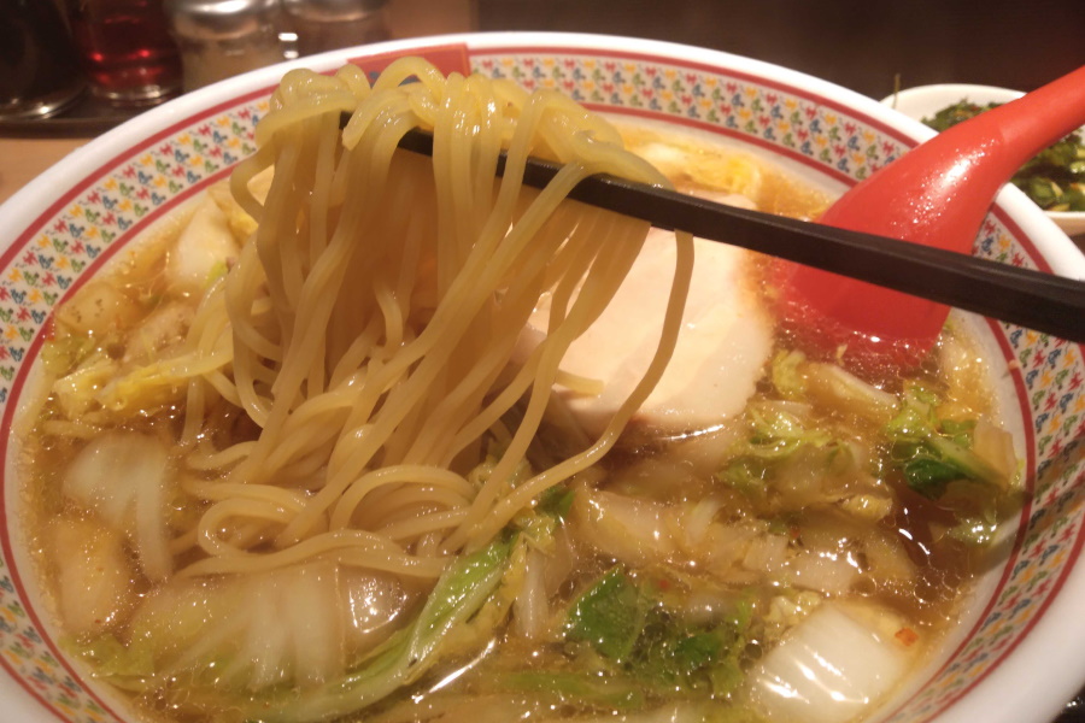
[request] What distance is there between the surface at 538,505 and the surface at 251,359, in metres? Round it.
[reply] 0.07m.
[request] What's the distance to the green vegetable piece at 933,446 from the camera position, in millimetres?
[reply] 188mm.
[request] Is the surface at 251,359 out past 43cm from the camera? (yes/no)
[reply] No.
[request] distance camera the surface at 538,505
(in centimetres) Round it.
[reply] 18cm.
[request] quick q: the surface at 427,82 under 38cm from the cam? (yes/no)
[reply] Yes.
